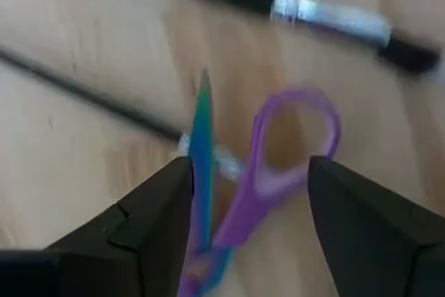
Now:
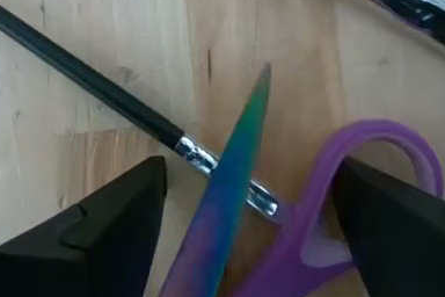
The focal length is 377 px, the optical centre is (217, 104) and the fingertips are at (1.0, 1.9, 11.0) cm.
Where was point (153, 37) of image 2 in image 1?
[151, 72]
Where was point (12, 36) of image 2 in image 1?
[60, 89]
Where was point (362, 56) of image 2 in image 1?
[299, 60]
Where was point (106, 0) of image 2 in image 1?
[114, 52]
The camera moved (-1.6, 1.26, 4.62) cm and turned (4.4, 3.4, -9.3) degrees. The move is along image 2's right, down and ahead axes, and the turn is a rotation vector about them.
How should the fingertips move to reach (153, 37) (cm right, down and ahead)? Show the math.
Match in image 1: (151, 72)
Lens distortion: small
With the camera's turn undone = (151, 72) rotated by (-4.4, -3.4, 9.3) degrees = (132, 89)
Disparity in y = 89 - 37 = 52 px
Pixels from centre = 89 - 104 = -15 px
Depth = (focal length * move down - pixels from centre * move ahead) / disparity = (377 * 1.26 - (-15) * 4.62) / 52 = (475.02 - (-69.3)) / 52 = 544.32 / 52 = 10.5 cm
Right of the camera = (x - centre x) * depth / focal length = (153 - 217) * 10.5 / 377 = -1.8 cm
Down from the camera = (y - centre y) * depth / focal length = (37 - 104) * 10.5 / 377 = -1.9 cm
Offset = (right, down, depth) - fingertips = (-1.8, -1.9, 10.5) - (1.0, 1.9, 11.0) = (-2.8, -3.8, -0.5) cm
Between the fingers? no
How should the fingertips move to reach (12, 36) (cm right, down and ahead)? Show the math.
Match in image 1: (60, 89)
Lens distortion: small
With the camera's turn undone = (60, 89) rotated by (-4.4, -3.4, 9.3) degrees = (36, 90)
Disparity in y = 90 - 36 = 54 px
Pixels from centre = 90 - 104 = -14 px
Depth = (focal length * move down - pixels from centre * move ahead) / disparity = (377 * 1.26 - (-14) * 4.62) / 54 = (475.02 - (-64.68)) / 54 = 539.7 / 54 = 10.0 cm
Right of the camera = (x - centre x) * depth / focal length = (12 - 217) * 10.0 / 377 = -5.4 cm
Down from the camera = (y - centre y) * depth / focal length = (36 - 104) * 10.0 / 377 = -1.8 cm
Offset = (right, down, depth) - fingertips = (-5.4, -1.8, 10.0) - (1.0, 1.9, 11.0) = (-6.4, -3.7, -1.0) cm
Between the fingers? no
